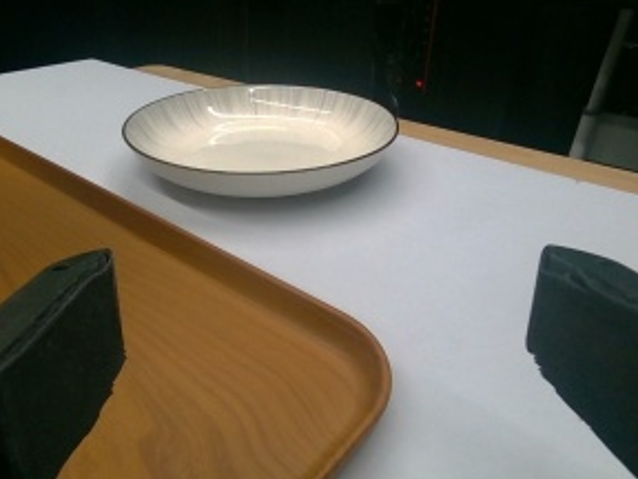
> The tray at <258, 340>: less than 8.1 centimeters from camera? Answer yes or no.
no
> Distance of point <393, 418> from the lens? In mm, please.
162 millimeters
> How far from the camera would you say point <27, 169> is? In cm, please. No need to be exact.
30 centimeters
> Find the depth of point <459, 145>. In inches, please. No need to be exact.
18 inches
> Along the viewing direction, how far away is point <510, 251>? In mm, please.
255 millimeters
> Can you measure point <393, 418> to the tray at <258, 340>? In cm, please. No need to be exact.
6 centimeters
